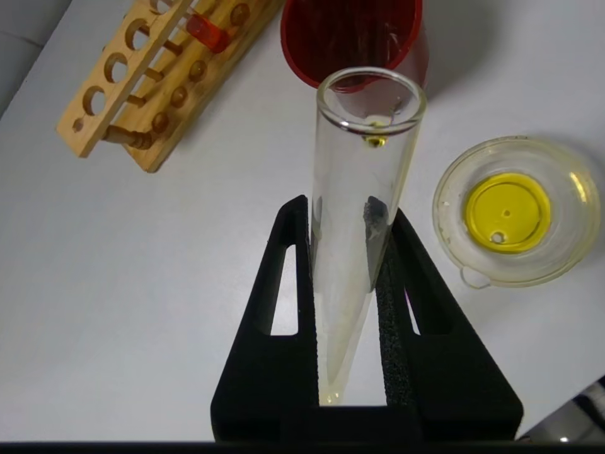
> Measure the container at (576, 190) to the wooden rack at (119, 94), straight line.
31.4 cm.
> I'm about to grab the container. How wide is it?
10.2 cm.
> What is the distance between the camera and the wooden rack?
29.1 cm.
